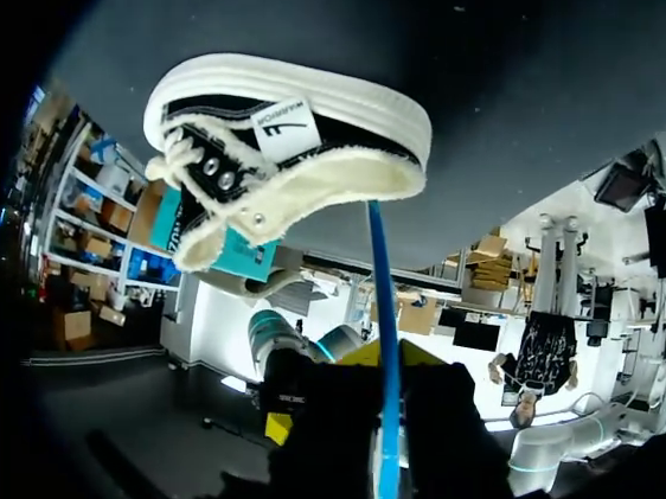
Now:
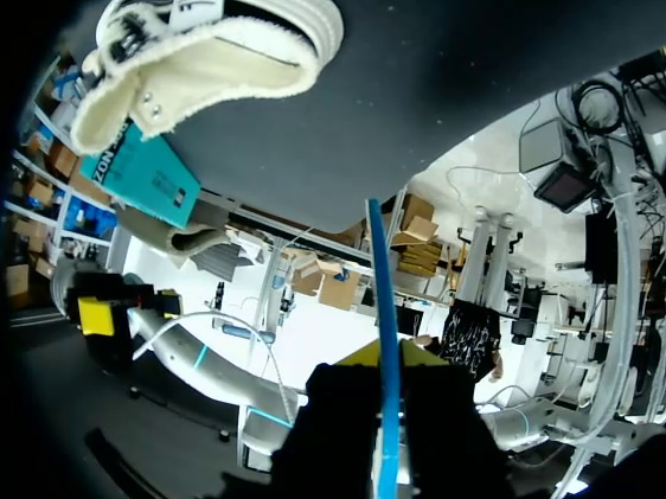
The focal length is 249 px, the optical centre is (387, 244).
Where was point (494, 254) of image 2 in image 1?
[564, 259]
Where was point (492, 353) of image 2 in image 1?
[569, 361]
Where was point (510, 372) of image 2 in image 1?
[586, 378]
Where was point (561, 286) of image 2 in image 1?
[630, 279]
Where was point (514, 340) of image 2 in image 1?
[590, 343]
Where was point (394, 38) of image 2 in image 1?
[481, 133]
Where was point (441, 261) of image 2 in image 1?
[512, 272]
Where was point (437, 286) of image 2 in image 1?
[511, 298]
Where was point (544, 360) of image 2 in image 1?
[620, 359]
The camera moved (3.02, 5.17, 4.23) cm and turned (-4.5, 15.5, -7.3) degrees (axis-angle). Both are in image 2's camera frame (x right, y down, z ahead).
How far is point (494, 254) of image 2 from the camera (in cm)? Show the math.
In image 1: (564, 259)
Lens distortion: too large to triangulate
Depth ≈ 187.4 cm
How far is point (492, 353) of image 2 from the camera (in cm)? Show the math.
In image 1: (569, 361)
Lens distortion: too large to triangulate
Depth ≈ 158.1 cm
